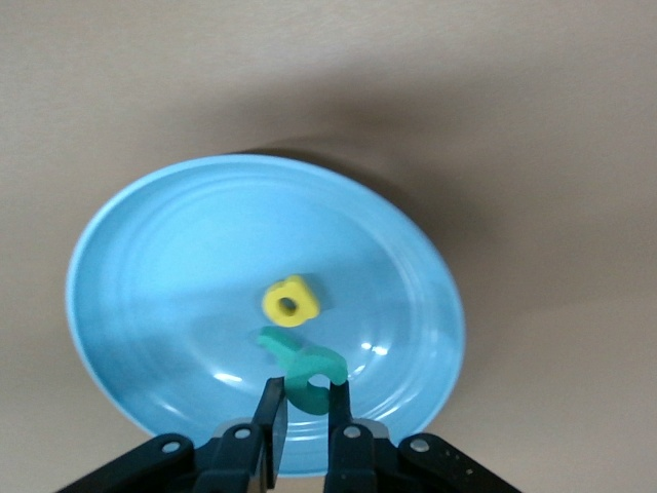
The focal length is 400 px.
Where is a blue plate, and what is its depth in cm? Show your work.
Location: (177, 262)
Endpoints: (67, 301), (457, 295)
Span in pixels = √((457 − 67)² + (301 − 295)²) = 390 px
Physical span ≈ 18.6 cm
Distance = focal length × physical span / span in pixels = 400 × 18.6 / 390 = 19.1 cm
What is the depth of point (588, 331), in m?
0.213
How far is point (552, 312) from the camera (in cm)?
21.0
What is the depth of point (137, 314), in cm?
21.4
